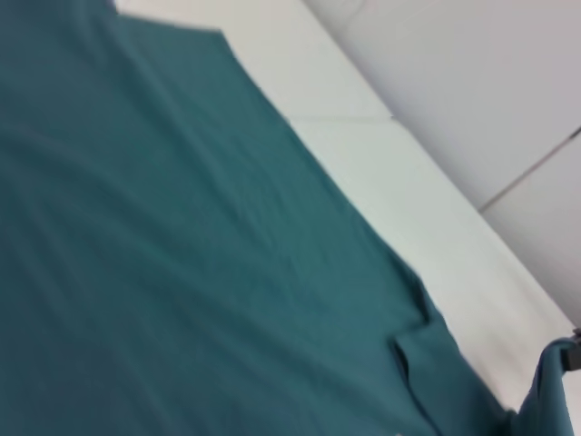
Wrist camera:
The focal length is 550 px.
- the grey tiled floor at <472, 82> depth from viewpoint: 86 centimeters
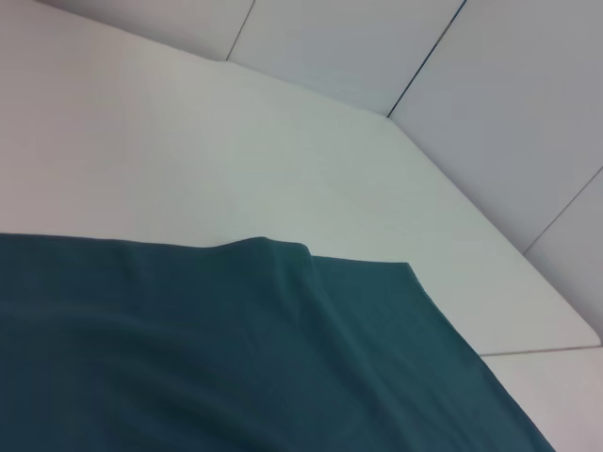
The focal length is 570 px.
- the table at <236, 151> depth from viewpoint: 68 centimeters
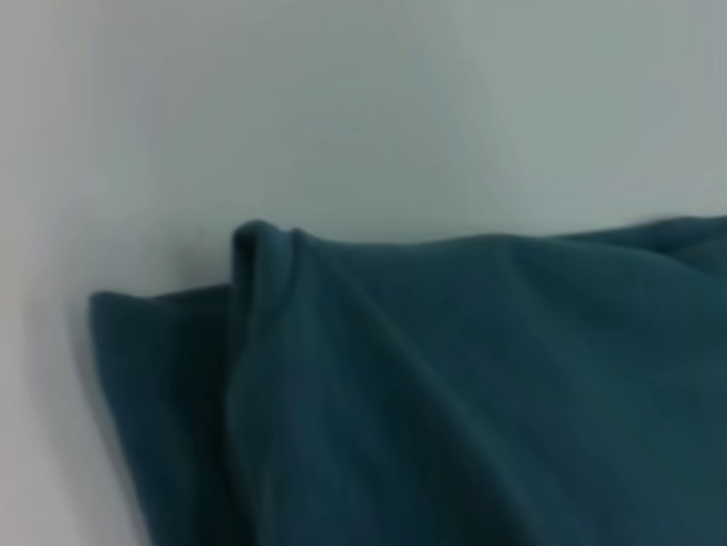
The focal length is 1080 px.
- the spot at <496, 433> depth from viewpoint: 22 centimeters
